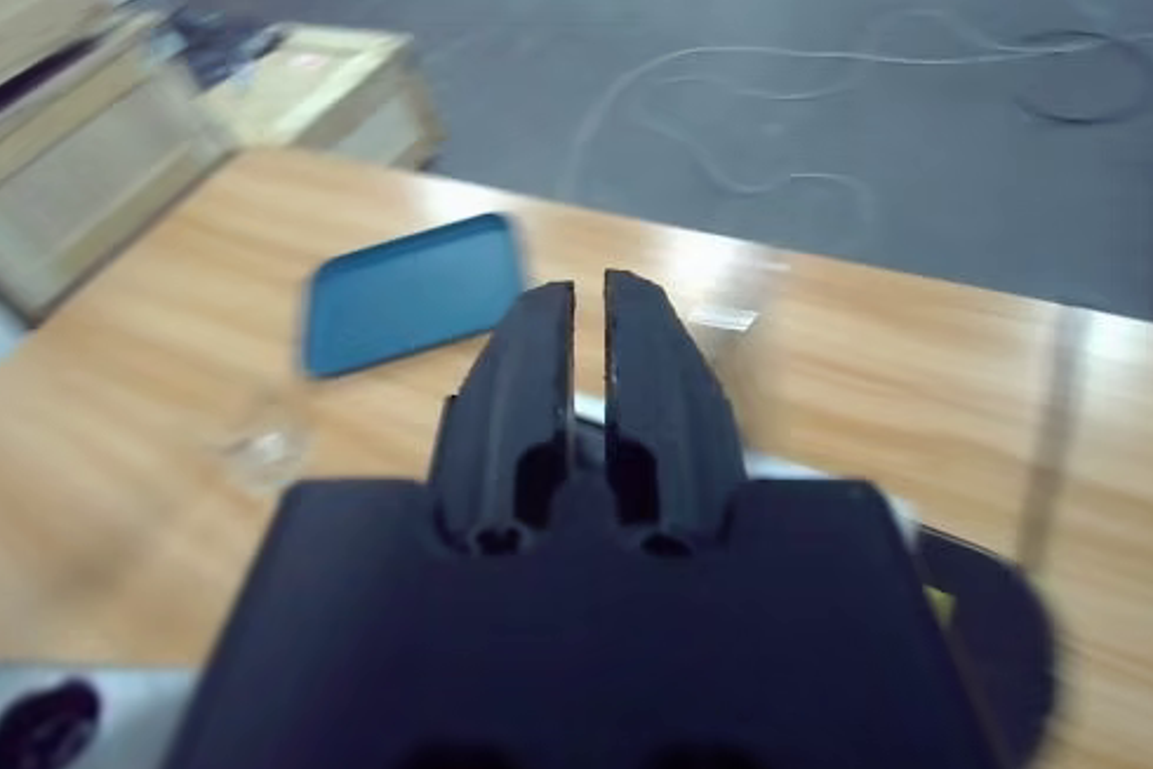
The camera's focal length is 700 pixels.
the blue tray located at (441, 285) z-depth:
72 cm.
